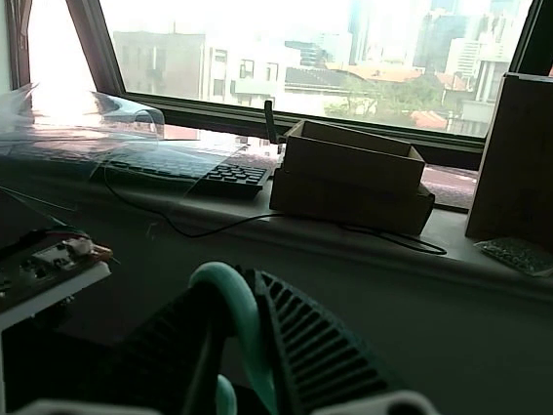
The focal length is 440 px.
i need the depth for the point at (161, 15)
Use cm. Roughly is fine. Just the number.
107
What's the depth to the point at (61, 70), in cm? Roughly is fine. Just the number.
115
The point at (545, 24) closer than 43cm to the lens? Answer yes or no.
No
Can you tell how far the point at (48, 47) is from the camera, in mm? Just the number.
1112
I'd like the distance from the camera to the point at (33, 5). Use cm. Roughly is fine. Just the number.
106
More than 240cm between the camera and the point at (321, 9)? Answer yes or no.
No
